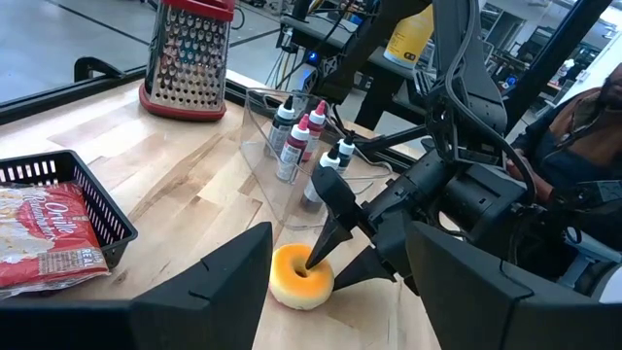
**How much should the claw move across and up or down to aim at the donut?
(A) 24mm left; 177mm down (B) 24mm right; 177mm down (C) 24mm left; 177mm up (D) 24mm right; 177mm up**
A

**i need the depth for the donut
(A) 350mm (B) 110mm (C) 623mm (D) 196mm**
A

